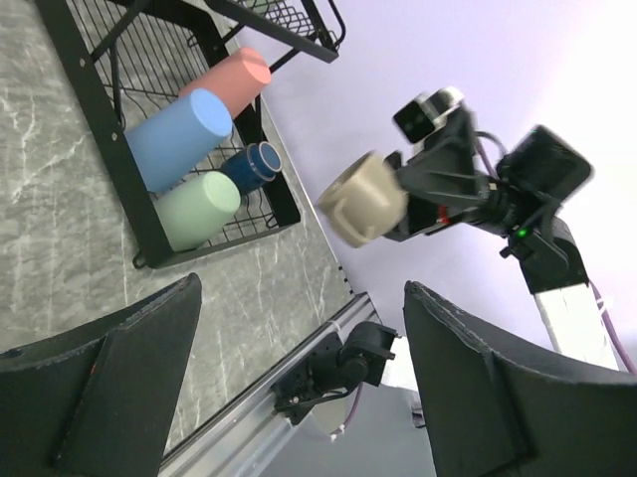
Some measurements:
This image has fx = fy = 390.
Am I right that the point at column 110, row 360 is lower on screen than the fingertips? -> Yes.
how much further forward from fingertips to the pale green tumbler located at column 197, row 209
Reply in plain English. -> Looks like 0.216 meters.
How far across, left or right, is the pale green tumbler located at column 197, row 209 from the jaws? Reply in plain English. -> 0.128 meters left to line up with the pale green tumbler located at column 197, row 209.
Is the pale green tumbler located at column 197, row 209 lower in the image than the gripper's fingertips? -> No.
